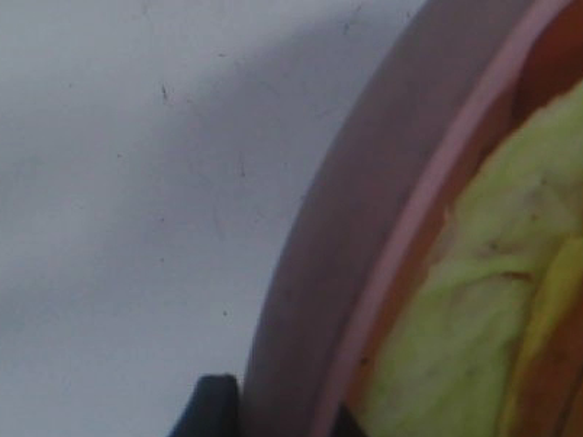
Prompt: Find the depth of the surface at column 231, row 55. [centimetres]
Response: 26.6

Prompt: Does the camera see the surface at column 263, row 366 at a greater distance than the surface at column 19, row 315? Answer yes or no.
Response: No

Prompt: In this image, which is closer: the surface at column 132, row 112 or the surface at column 290, row 158?
Response: surface at column 132, row 112

Prompt: I'd like to know the distance between the surface at column 290, row 158 and the surface at column 90, row 368. [centimetres]
Response: 11.2

Prompt: From the camera, how far is the surface at column 90, row 368? [centimetres]
Response: 26.4

